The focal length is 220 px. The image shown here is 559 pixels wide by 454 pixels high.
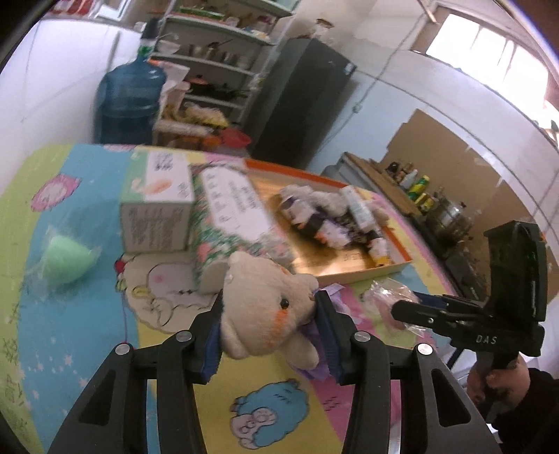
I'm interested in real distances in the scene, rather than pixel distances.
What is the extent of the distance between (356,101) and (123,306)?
2.359 metres

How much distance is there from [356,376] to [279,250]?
0.442 feet

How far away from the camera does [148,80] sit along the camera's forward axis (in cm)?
54.3

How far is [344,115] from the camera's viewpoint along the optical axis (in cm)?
190.3

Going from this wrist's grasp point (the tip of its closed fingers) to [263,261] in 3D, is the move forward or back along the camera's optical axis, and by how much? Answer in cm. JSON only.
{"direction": "back", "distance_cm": 1.9}

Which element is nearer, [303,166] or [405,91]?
[405,91]

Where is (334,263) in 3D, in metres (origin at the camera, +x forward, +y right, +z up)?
(0.298, 0.084, -0.035)

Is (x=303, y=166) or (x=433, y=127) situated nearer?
(x=433, y=127)

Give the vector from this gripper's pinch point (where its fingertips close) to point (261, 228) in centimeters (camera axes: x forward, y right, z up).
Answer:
(6.4, -1.2, 4.4)

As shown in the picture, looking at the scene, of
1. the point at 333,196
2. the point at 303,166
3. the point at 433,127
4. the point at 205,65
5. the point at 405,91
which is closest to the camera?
the point at 333,196

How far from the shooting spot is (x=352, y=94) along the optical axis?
1775mm

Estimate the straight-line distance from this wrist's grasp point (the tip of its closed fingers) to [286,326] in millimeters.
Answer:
36

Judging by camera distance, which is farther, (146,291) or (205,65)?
(205,65)

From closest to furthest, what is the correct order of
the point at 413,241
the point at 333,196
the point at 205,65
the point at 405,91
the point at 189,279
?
the point at 189,279, the point at 333,196, the point at 413,241, the point at 405,91, the point at 205,65

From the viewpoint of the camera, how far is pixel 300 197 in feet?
1.010

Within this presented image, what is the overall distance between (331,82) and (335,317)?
215.7cm

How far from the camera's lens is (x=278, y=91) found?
160.5 cm

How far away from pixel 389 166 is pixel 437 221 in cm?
75.9

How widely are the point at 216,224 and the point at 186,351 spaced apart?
11.9cm

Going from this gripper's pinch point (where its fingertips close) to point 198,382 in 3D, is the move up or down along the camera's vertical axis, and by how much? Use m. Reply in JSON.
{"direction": "down", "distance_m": 0.018}

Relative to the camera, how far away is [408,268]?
1.344 feet

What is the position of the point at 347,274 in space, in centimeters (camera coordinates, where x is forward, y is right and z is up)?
(24.8, 8.6, -4.2)

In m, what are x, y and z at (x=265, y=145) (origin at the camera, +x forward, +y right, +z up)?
(1.963, -0.097, 0.910)

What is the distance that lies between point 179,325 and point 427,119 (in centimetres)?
193.0

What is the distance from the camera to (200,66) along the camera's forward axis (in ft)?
4.715

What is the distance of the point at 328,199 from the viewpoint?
12.21 inches

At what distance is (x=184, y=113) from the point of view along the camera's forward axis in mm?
1158
